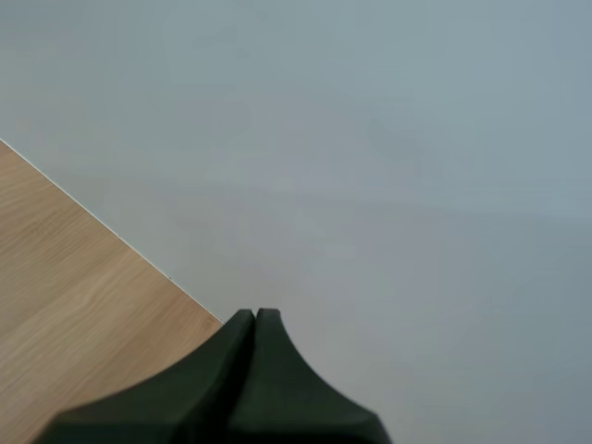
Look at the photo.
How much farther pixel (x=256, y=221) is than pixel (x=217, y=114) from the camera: 0.05 m.
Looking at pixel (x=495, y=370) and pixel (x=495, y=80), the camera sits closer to pixel (x=495, y=80).
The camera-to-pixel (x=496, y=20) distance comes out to 0.18 m.
